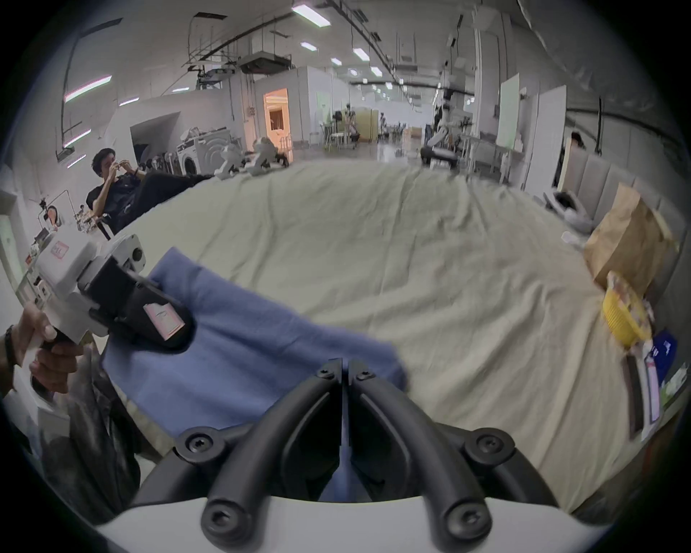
60 cm — is the point at (347,216) closer than that to the camera?
yes

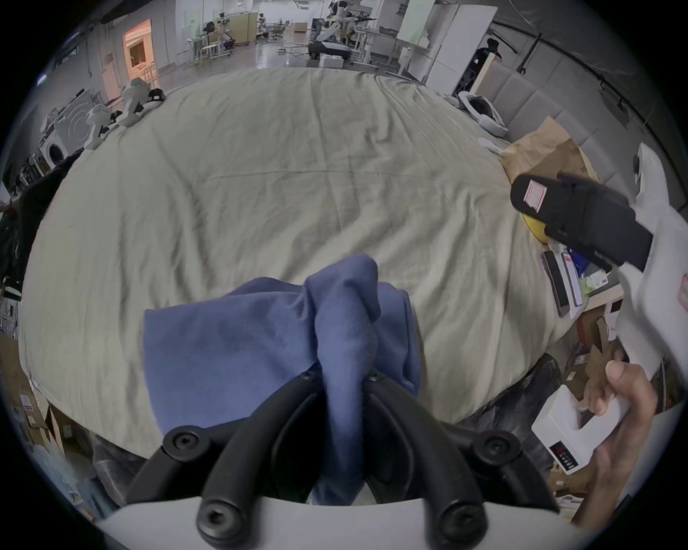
50 cm — is the point at (309,198) closer than that to the camera?
yes

